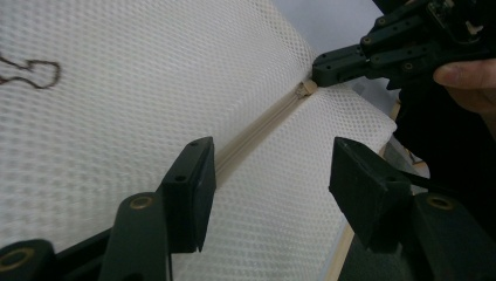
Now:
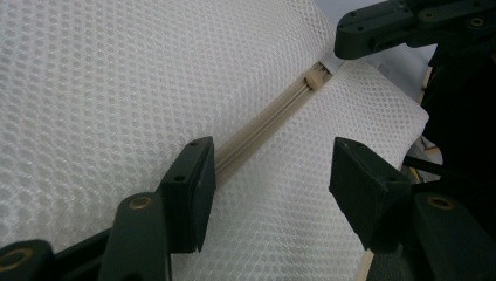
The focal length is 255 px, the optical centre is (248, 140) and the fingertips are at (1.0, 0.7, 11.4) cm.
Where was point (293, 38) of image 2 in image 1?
[280, 63]
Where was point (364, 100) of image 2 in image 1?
[338, 113]
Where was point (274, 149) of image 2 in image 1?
[266, 152]
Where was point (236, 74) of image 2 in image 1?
[237, 89]
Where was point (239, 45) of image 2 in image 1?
[238, 69]
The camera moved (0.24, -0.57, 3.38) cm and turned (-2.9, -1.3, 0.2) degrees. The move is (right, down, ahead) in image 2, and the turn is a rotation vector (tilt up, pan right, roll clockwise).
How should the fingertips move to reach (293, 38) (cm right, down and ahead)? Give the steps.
Match in image 1: (280, 63)
Lens distortion: small
Without the rotation = (280, 63) rotated by (2.9, 1.3, -0.2) degrees = (286, 48)
Parallax in y = 48 - 38 = 10 px
Pixels from centre = 48 - 140 = -92 px
Depth = (focal length * move down - pixels from centre * move ahead) / parallax = (255 * (-0.57) - (-92) * 3.38) / 10 = (-145.35 - (-310.96)) / 10 = 165.61 / 10 = 16.6 cm
Right of the camera = (x - centre x) * depth / focal length = (293 - 248) * 16.6 / 255 = 2.9 cm
Down from the camera = (y - centre y) * depth / focal length = (38 - 140) * 16.6 / 255 = -6.6 cm
From the fingertips = (right, down, depth) - fingertips = (2.9, -6.6, 16.6) - (1.0, 0.7, 11.4) = (1.9, -7.3, 5.2) cm
Between the fingers? no
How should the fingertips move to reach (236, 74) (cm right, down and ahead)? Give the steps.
Match in image 1: (237, 89)
Lens distortion: small
Without the rotation = (237, 89) rotated by (2.9, 1.3, -0.2) degrees = (242, 75)
Parallax in x = 242 - 236 = 6 px, too small to triangulate
Depth ~ 14.4 cm
Right of the camera = (x - centre x) * depth / focal length = (236 - 248) * 14.4 / 255 = -0.7 cm
Down from the camera = (y - centre y) * depth / focal length = (74 - 140) * 14.4 / 255 = -3.7 cm
From the fingertips = (right, down, depth) - fingertips = (-0.7, -3.7, 14.4) - (1.0, 0.7, 11.4) = (-1.7, -4.4, 3.0) cm
Between the fingers? no
